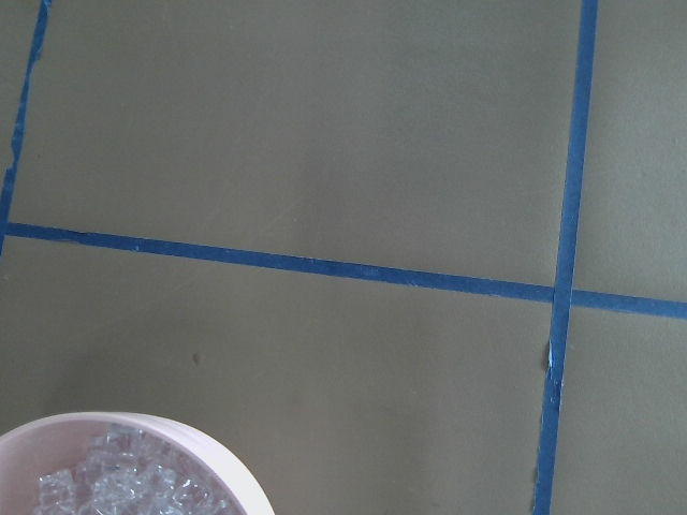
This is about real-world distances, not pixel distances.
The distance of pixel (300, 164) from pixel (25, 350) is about 0.241 m.
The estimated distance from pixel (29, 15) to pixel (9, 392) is 0.289 m.
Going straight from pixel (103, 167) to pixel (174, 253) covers 0.086 m.
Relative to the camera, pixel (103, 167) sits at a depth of 0.365 m.
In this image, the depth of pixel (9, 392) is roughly 0.358 m.
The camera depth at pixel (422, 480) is 0.313 m.
